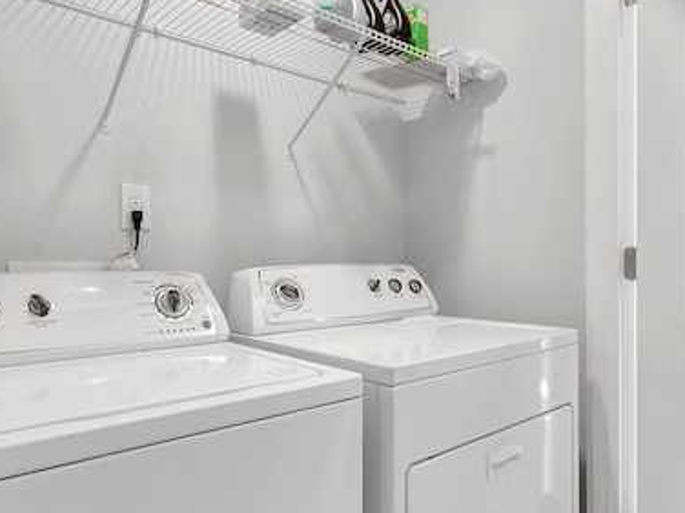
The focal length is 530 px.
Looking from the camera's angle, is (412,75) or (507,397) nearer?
(507,397)

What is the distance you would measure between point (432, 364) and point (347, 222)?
111 centimetres

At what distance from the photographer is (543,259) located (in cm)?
183

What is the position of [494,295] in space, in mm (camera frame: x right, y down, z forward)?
(586, 153, 1984)

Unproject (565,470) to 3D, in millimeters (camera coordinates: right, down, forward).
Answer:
(632, 606, 1430)

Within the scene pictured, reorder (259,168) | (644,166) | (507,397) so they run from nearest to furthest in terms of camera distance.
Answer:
(507,397), (644,166), (259,168)

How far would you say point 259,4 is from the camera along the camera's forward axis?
1484 millimetres

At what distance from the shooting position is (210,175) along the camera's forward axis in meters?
1.75

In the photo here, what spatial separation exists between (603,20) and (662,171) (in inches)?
19.8

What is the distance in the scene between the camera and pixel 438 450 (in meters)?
1.09

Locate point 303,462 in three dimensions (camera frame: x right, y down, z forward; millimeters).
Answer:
(-65, 353, 884)

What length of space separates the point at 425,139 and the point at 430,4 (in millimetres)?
569

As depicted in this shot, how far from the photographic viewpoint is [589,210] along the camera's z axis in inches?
63.2

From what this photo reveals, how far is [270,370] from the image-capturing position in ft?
3.44

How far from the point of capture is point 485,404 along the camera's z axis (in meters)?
1.20

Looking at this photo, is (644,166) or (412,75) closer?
(644,166)

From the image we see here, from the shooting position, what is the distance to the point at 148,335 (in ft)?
4.29

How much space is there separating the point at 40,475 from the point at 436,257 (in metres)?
1.76

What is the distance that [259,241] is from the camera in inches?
73.2

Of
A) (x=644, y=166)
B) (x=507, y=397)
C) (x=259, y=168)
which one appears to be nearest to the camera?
(x=507, y=397)

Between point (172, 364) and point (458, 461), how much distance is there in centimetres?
65

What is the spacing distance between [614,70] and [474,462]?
3.95ft
